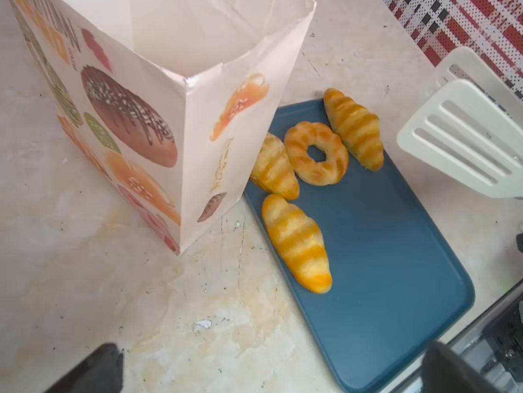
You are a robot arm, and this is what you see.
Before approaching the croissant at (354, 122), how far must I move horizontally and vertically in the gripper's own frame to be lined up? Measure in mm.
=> Right by 137 mm, down by 50 mm
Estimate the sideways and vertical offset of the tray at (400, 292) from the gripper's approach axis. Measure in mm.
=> Right by 181 mm, down by 227 mm
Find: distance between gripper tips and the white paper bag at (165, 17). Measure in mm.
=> About 317 mm
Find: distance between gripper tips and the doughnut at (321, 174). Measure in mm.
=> About 363 mm
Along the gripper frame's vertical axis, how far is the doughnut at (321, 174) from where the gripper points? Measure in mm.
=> Down by 98 mm
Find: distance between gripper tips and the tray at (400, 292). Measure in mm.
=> About 386 mm
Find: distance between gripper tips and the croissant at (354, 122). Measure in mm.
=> About 442 mm
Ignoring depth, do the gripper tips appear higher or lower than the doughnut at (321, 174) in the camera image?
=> Lower
